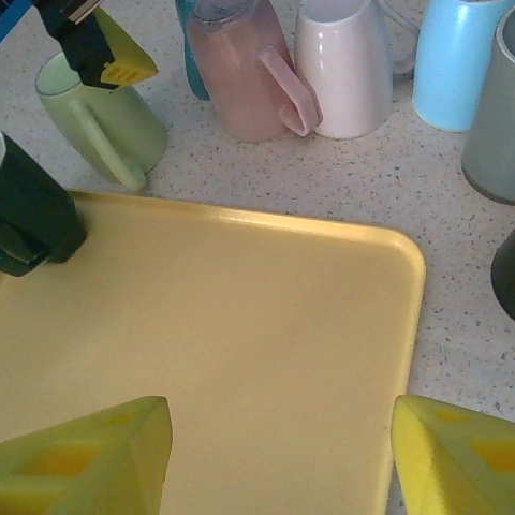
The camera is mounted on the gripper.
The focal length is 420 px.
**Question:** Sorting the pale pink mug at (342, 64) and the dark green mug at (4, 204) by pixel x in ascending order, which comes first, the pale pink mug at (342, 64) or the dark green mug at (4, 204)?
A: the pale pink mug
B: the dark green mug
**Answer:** B

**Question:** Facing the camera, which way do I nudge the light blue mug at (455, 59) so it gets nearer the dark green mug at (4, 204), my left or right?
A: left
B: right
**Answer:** B

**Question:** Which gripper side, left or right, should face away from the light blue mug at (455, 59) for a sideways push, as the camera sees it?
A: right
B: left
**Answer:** B

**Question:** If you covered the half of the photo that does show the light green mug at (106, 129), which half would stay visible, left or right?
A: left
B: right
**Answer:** B

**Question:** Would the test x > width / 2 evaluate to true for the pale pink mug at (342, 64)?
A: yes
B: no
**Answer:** A

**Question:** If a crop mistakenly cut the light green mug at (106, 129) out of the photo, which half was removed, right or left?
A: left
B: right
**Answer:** A

